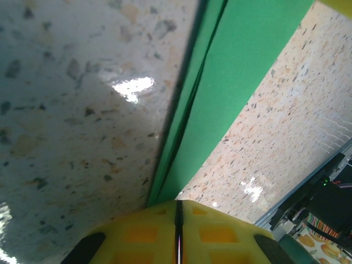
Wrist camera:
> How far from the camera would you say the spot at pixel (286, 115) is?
120 mm
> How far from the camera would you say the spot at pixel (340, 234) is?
313 mm
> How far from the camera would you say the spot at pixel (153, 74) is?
51 mm
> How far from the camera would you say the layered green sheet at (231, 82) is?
68 mm
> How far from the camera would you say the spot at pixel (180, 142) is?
71 mm
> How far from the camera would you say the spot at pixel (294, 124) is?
138 mm
